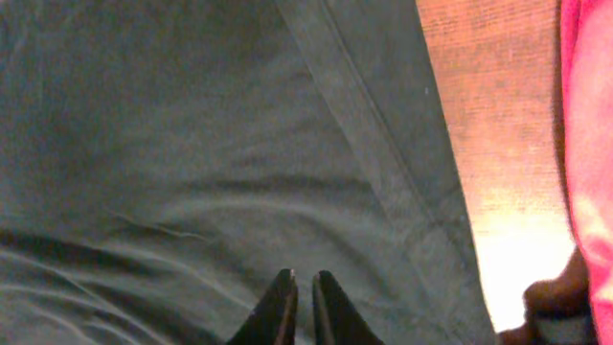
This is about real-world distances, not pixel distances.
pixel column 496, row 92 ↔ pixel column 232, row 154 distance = 156 mm
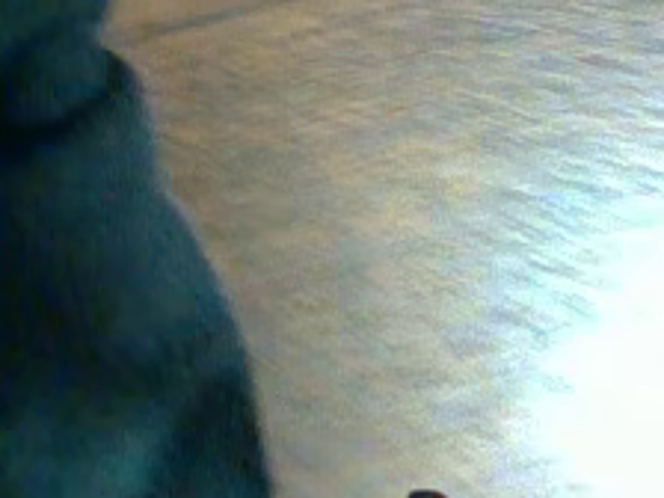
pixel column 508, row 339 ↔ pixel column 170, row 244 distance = 45 mm
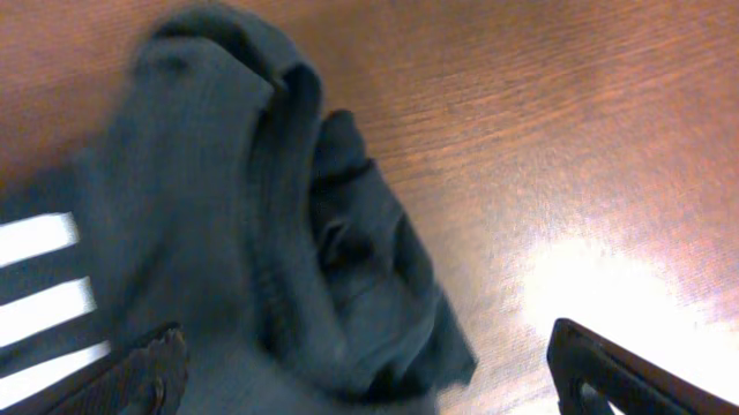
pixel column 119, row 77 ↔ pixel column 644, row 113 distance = 300 mm
